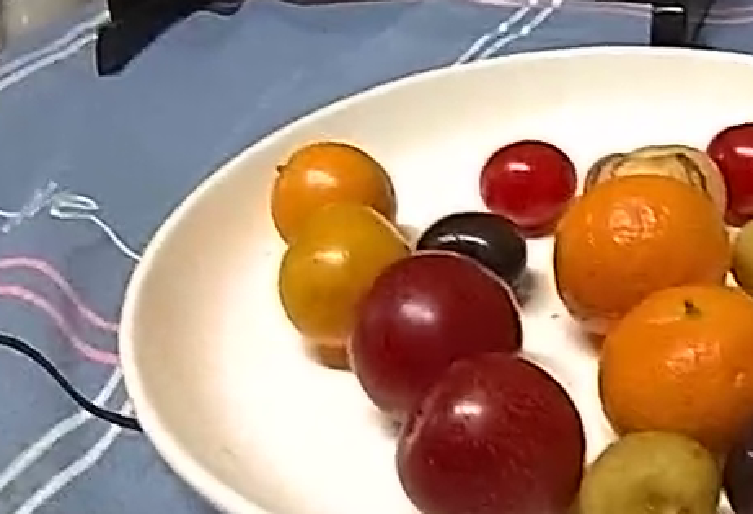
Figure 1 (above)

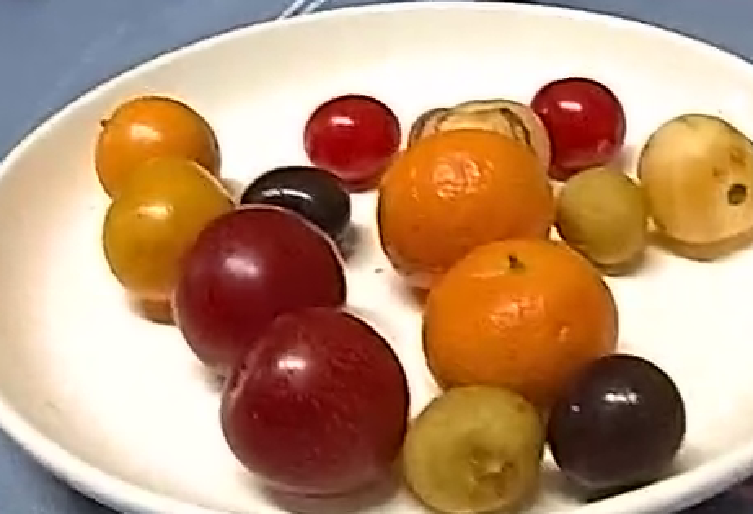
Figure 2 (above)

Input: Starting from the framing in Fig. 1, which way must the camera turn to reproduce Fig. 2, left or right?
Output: right
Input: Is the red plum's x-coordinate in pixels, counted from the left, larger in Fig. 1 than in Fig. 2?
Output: yes
